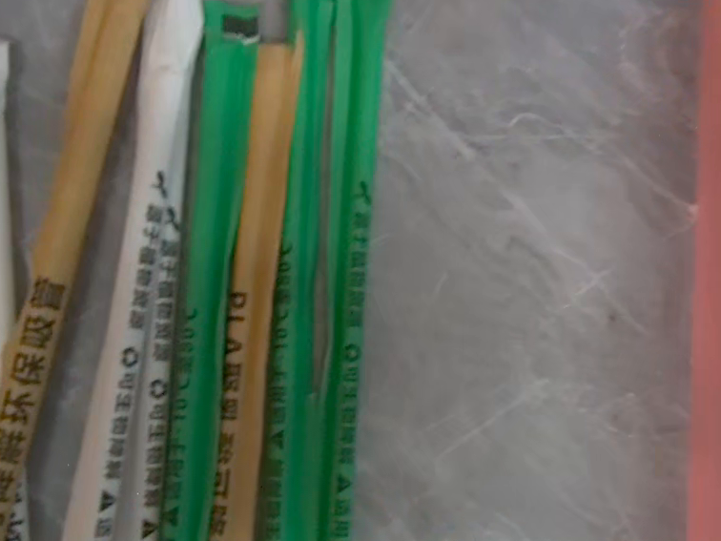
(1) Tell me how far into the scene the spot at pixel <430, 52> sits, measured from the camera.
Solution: ~17.6 centimetres
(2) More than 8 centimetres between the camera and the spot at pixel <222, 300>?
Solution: yes
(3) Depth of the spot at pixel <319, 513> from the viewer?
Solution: ~14.8 centimetres
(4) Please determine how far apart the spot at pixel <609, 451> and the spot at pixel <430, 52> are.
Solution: ~11.0 centimetres
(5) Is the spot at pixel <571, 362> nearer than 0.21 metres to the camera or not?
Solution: yes
